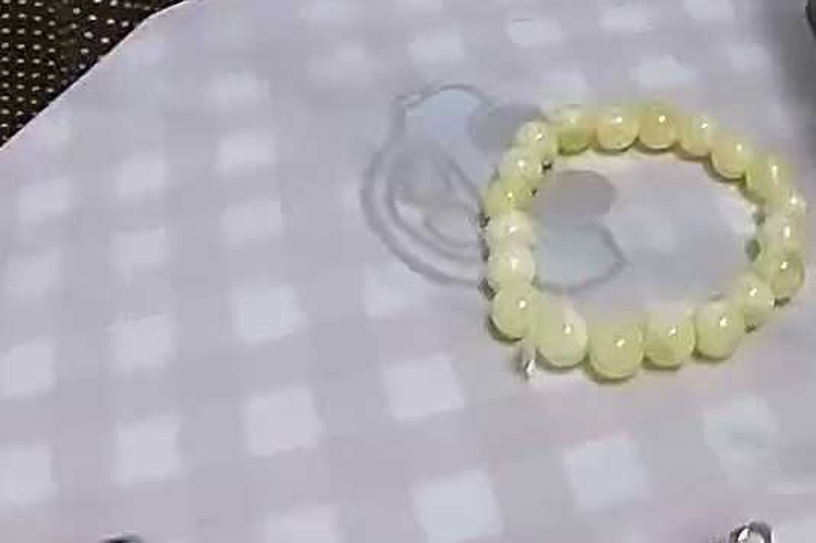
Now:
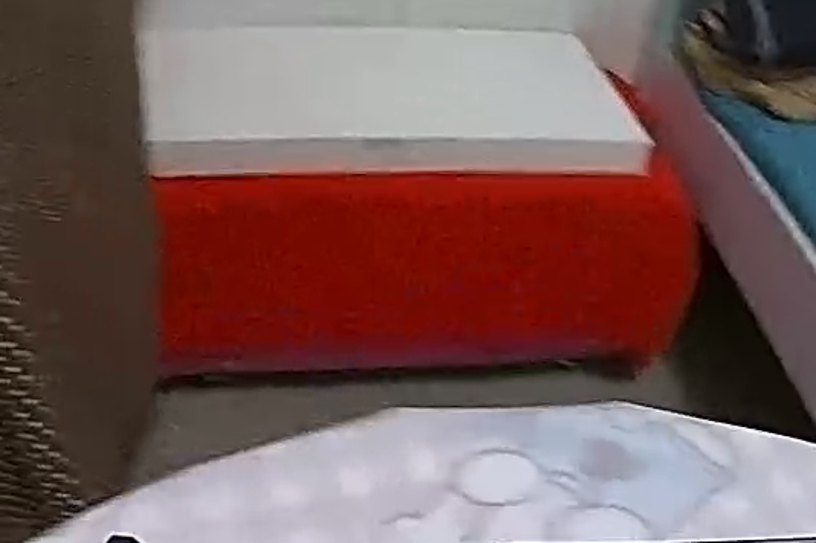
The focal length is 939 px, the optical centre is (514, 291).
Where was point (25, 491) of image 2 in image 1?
hidden
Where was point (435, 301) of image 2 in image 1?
hidden
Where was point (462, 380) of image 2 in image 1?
hidden
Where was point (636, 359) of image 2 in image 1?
out of view
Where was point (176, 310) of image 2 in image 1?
hidden
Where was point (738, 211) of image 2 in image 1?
out of view
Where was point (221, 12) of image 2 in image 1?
out of view
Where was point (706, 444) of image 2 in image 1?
out of view
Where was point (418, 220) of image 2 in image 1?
out of view
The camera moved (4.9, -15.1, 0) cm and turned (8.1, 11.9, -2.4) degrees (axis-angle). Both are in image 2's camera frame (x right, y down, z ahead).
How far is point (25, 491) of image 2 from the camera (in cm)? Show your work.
Match in image 1: hidden, so can't triangulate
Estimated depth: about 58.6 cm
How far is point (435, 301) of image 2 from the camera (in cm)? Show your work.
Match in image 1: hidden, so can't triangulate
Estimated depth: about 115.9 cm
